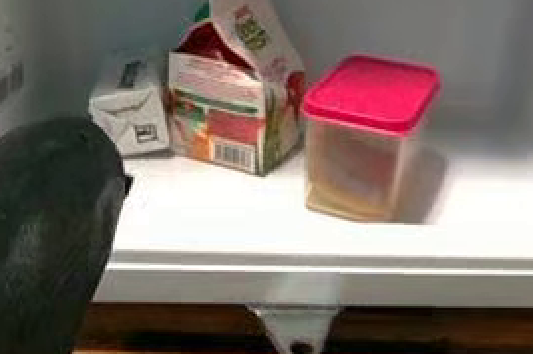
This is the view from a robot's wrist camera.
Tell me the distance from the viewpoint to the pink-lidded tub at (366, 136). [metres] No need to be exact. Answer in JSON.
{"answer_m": 0.44}
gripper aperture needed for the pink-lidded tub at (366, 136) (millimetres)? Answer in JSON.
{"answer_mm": 65}
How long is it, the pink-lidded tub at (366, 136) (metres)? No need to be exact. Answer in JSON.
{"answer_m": 0.10}
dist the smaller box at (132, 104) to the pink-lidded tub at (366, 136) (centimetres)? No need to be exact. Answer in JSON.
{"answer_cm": 15}
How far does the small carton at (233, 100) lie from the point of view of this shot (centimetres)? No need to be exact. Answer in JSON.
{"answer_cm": 48}
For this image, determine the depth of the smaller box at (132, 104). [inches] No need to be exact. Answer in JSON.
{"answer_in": 19}
